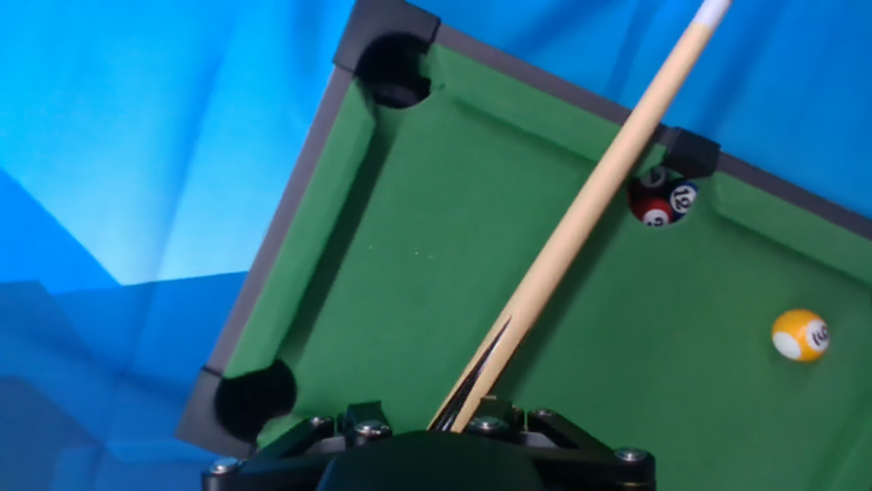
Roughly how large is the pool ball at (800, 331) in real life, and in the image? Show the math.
Real size ≈ 2.5 cm
Endpoints: (800, 310), (800, 360)
Apparent size = 360 - 310 = 50 px
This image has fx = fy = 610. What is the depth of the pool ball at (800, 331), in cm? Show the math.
Distance from the camera = focal length · real size / apparent size = 610 · 2.5 / 50 = 30.5 cm
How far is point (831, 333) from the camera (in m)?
0.327
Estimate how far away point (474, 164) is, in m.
0.310
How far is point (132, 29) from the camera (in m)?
0.345
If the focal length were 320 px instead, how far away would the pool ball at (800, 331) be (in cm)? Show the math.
Distance from the camera = focal length · real size / apparent size = 320 · 2.5 / 50 = 16.0 cm
